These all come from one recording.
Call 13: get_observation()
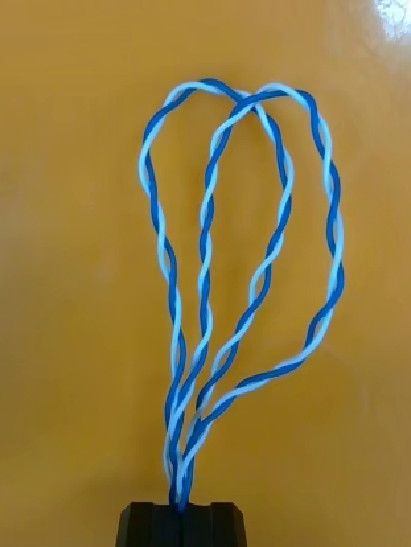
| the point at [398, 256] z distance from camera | 11 cm |
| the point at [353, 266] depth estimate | 11 cm |
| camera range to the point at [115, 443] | 11 cm |
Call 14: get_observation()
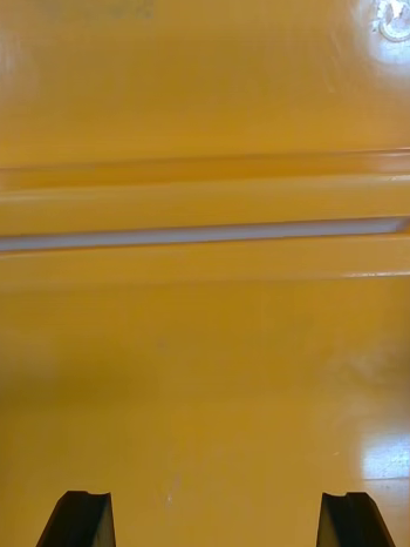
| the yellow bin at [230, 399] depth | 24 cm |
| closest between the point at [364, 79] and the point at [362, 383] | the point at [364, 79] |
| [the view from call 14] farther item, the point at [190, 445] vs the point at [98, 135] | the point at [190, 445] |
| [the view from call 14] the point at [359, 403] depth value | 24 cm |
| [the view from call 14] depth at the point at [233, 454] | 25 cm |
